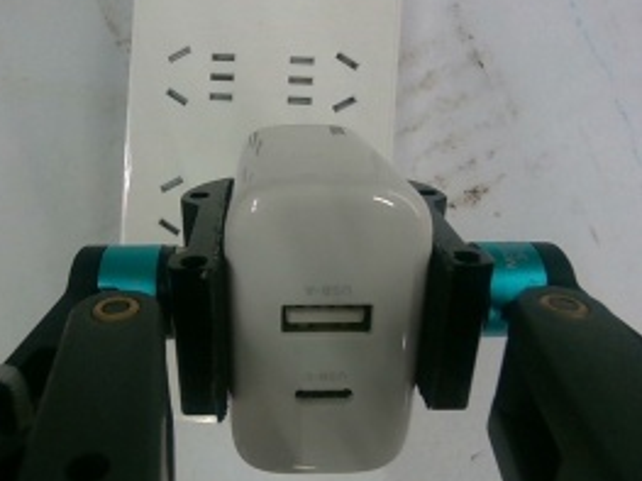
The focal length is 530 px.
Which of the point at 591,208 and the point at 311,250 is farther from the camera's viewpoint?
the point at 591,208

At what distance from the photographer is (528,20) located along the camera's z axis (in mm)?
203

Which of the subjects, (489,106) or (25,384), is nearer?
(25,384)

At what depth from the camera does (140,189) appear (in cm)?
16.8

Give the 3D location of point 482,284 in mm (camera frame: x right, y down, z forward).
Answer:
(25, 7, 85)

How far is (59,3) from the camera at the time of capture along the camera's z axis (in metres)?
0.195

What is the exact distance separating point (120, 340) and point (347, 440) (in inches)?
1.96

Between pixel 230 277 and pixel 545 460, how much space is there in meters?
0.052

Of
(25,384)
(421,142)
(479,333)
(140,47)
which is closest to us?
(25,384)

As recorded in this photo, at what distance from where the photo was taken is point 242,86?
16.9 centimetres

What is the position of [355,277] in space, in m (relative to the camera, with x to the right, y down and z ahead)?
(0.005, 0.006, 0.086)

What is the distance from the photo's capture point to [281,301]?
0.285ft

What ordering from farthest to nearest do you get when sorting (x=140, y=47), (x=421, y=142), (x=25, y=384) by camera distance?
(x=421, y=142), (x=140, y=47), (x=25, y=384)

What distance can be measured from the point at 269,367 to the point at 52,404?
0.042 meters

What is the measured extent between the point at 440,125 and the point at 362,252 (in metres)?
0.130

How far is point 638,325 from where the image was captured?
0.206 metres

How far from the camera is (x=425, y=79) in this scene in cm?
20.1

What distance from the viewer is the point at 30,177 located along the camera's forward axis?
0.195 meters

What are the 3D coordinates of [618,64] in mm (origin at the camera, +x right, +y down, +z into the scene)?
(107, -63, 204)

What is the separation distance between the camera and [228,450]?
199 mm

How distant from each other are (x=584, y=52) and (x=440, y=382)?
0.535 feet

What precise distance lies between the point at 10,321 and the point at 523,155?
0.204 m
